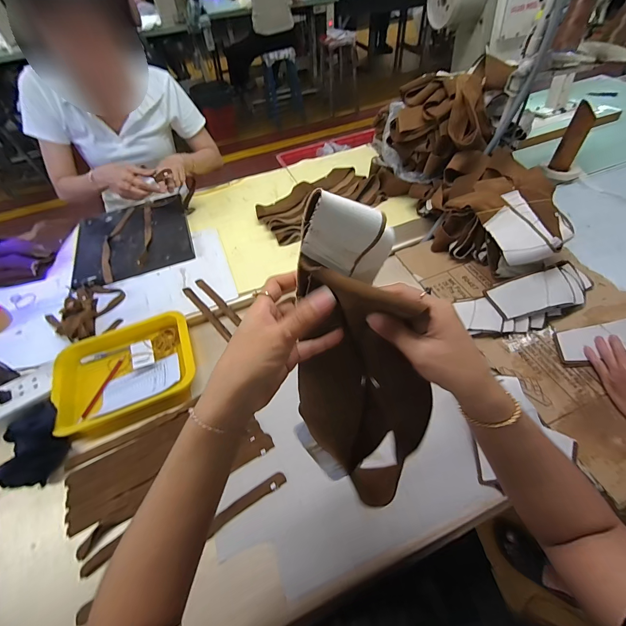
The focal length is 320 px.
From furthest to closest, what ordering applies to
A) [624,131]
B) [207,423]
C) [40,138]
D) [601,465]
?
[624,131]
[40,138]
[601,465]
[207,423]

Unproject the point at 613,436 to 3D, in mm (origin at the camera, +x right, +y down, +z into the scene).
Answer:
(476, 195, 495)

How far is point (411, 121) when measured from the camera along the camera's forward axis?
77.1 centimetres

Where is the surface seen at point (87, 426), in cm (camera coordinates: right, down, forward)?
(-39.5, 19.9, 56.5)

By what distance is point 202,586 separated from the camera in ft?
1.424

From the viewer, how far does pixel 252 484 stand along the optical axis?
0.504 m

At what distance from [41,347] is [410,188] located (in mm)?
976

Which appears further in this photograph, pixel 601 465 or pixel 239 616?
pixel 601 465

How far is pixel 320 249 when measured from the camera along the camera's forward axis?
0.272m

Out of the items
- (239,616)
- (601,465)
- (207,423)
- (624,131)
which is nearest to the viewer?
(207,423)

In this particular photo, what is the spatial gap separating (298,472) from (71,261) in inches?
31.57

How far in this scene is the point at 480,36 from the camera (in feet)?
2.727

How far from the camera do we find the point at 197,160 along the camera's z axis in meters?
0.951

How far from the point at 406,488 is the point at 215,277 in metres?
0.605

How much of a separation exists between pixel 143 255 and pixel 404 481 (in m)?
0.770

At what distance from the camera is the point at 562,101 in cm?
104.6

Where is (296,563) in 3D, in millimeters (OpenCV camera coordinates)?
(-23, 362, 463)

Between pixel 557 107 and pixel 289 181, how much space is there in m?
0.959

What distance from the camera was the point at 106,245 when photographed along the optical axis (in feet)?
2.747

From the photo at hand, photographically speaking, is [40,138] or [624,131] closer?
[40,138]

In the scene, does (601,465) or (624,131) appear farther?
(624,131)

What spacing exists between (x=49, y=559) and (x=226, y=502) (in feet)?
0.857

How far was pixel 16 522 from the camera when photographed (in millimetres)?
502
